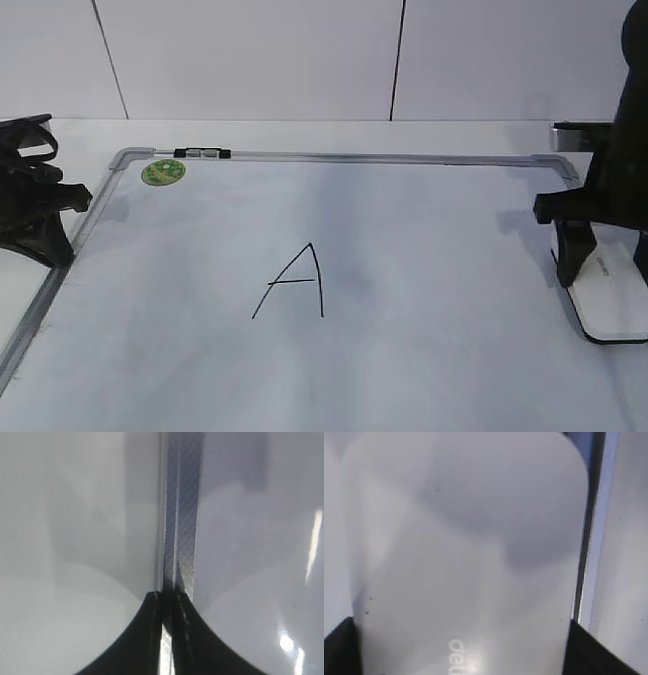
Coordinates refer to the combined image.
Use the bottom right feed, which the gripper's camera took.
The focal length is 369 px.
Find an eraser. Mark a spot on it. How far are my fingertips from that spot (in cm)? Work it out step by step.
Where the fingertips would meet: at (457, 640), depth ≈ 12.1 cm
Eraser: at (464, 584), depth ≈ 9.9 cm
Ahead = object depth − fingertip depth = 9.9 − 12.1 = -2.2 cm
Right of the fingertips ≈ 0.2 cm
Down from the fingertips ≈ -2.0 cm
Total distance = √(ahead² + right² + down²) = √((-2.2)² + 0.2² + (-2.0)²) = 3.0 cm
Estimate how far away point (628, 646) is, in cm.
18.2
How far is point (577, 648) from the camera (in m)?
0.095
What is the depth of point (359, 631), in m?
0.107
